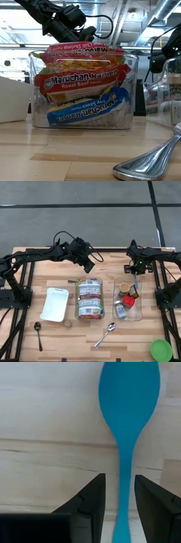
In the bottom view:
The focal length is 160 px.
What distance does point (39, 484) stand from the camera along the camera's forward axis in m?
0.143

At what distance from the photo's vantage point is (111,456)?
0.124 m

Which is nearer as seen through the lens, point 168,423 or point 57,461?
point 168,423

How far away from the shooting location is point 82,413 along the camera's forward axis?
0.381 ft

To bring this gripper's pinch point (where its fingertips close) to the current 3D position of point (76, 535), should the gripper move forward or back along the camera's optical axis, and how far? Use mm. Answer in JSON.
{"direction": "back", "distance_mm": 70}

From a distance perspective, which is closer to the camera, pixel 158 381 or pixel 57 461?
pixel 158 381

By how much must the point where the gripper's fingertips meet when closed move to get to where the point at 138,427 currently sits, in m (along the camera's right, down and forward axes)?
(0.012, -0.036, 0.003)

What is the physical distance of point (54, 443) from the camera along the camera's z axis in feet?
0.418

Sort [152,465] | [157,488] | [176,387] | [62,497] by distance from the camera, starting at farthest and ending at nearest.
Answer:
[62,497] → [152,465] → [176,387] → [157,488]

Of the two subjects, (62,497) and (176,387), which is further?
(62,497)

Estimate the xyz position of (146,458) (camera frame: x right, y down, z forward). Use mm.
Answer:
(43, 4, 121)

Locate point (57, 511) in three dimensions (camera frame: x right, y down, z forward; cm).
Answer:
(-1.2, 2.2, 6.1)

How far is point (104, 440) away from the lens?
0.121 m

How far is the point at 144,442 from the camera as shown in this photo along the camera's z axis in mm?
117

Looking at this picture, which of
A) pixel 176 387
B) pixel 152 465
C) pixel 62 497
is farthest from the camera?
pixel 62 497

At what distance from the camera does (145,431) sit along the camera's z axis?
0.114 meters

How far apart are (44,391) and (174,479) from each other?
11.7 cm

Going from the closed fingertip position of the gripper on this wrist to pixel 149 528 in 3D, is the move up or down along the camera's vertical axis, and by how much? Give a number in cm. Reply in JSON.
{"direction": "down", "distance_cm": 1.8}

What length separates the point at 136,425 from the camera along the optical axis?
110 mm

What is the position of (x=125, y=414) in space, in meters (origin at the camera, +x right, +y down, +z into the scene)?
(0.023, -0.025, 0.108)

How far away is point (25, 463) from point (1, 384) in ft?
0.195

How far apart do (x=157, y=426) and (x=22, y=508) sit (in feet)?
0.449

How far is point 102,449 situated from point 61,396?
1.85 inches

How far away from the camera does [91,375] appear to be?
4.18 inches

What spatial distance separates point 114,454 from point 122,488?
30 mm

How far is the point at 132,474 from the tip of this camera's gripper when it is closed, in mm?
23
